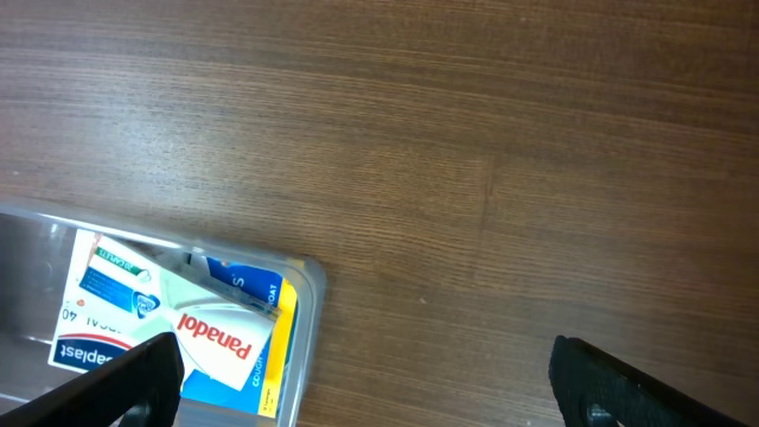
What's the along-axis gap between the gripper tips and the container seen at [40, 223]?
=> It's 8.0 inches.
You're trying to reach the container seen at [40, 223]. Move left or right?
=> I'd say left.
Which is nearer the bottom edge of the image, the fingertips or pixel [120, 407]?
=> Pixel [120, 407] is closer to the bottom edge than the fingertips.
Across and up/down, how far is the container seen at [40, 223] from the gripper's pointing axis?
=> Shift 10.8 inches left and 2.6 inches down.
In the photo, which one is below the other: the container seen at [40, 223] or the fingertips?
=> In the photo, the fingertips are below the container seen at [40, 223].
